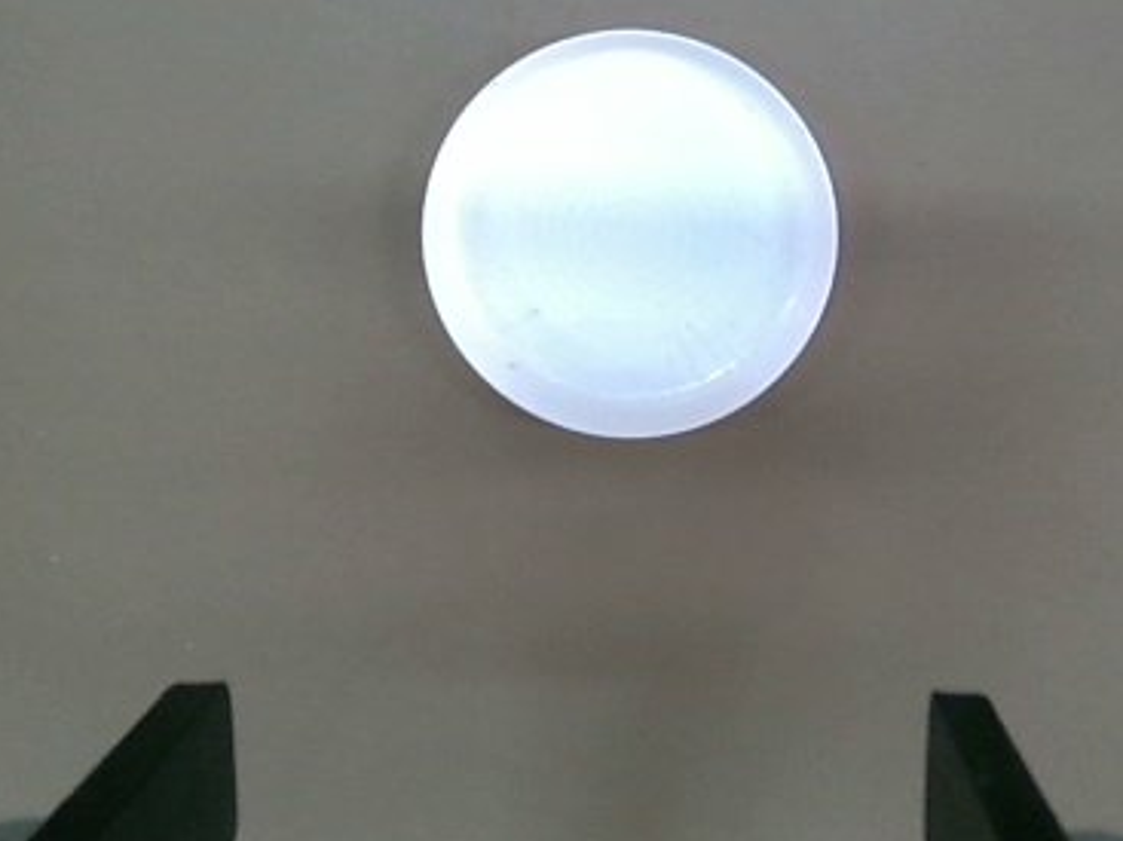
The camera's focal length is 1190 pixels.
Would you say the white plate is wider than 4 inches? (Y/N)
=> Y.
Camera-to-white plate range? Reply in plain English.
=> Along the camera's viewing axis, the white plate is 21.3 inches out.
